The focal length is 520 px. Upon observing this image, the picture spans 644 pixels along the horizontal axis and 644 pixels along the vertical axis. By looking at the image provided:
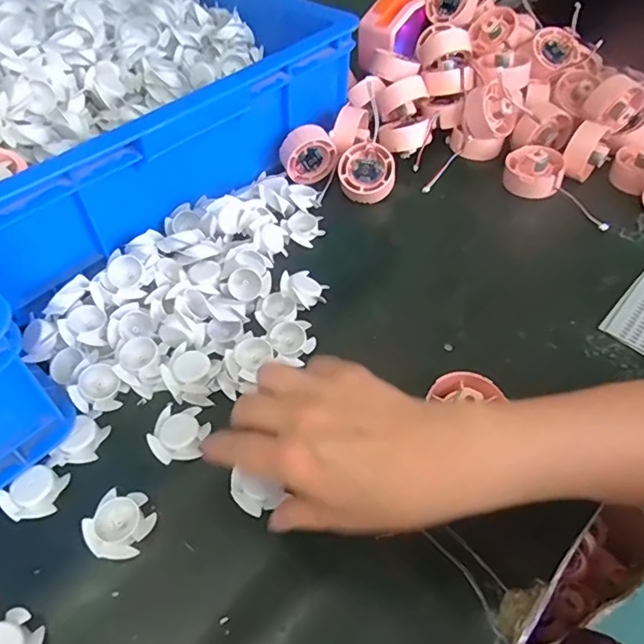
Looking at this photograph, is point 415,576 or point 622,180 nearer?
point 415,576

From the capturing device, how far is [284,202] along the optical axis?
1.587 ft

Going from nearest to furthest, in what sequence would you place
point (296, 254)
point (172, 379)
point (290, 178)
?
point (172, 379) < point (296, 254) < point (290, 178)

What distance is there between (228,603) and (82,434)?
0.495 feet

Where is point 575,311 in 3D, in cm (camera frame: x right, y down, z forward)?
(20.3, -0.8, 42.1)

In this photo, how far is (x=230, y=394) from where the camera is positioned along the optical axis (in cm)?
38.0

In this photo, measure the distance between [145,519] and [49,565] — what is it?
6.2 centimetres

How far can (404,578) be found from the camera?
307mm

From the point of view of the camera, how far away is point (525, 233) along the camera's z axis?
1.553ft

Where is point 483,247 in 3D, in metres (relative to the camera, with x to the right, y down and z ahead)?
(0.145, -0.067, 0.471)

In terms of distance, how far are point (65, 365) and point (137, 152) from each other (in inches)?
6.78

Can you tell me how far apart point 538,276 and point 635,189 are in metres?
0.156

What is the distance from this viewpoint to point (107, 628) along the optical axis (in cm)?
29.5

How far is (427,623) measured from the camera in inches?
11.51

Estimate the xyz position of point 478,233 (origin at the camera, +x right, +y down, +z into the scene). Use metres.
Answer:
(0.145, -0.083, 0.486)

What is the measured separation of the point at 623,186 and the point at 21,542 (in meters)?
0.582

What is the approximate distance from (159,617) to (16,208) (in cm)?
28.2

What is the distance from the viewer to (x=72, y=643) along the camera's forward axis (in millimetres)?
292

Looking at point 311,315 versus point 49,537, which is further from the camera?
point 311,315

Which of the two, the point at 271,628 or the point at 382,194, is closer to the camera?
the point at 271,628

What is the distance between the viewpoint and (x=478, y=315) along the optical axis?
0.422 metres

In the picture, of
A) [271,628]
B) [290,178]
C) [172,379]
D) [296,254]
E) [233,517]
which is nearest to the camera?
[271,628]

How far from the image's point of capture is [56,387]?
372 mm
